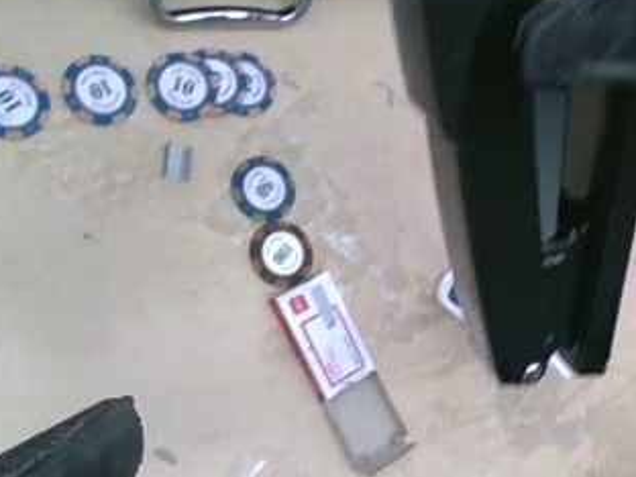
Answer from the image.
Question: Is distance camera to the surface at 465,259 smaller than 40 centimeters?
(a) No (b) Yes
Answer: b

